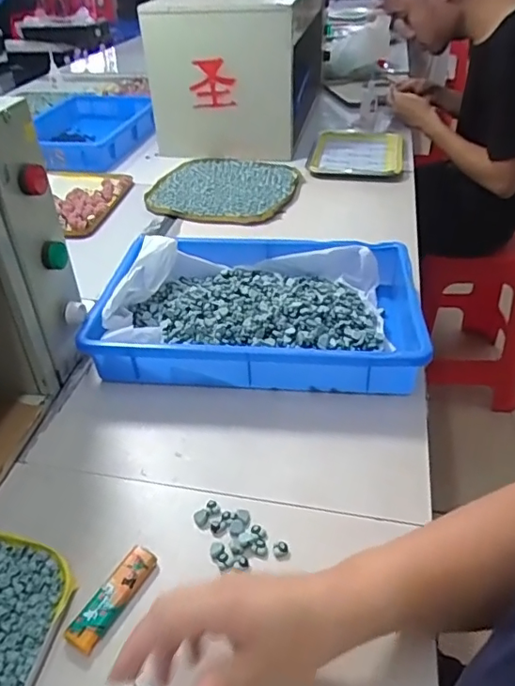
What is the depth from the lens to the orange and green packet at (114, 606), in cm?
39.5
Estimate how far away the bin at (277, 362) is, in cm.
64.4
